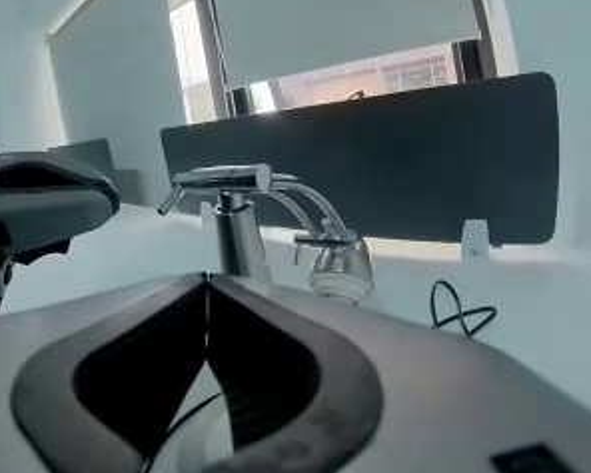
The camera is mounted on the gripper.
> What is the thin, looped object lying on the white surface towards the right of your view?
A black cable
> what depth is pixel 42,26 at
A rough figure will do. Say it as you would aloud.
one thousand seventy-seven millimetres
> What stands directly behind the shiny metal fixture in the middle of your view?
A dark, wide divider panel
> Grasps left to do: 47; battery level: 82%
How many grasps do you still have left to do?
I have 47 grasps left to do.
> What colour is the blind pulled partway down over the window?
White or pale grey
